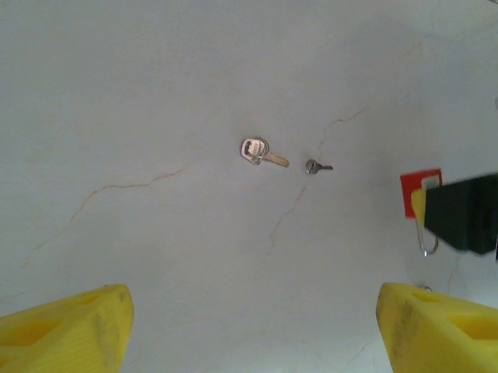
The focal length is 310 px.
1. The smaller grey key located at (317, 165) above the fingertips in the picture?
yes
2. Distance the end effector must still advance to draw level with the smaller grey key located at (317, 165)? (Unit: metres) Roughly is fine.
0.23
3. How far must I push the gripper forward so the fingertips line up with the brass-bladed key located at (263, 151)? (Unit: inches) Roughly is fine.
8
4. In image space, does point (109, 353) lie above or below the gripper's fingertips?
below
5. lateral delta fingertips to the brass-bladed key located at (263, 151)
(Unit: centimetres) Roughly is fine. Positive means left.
-1
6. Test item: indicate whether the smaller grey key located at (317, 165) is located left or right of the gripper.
right
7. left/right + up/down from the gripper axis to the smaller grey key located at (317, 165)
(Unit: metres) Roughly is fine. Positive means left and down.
[-0.07, 0.05]
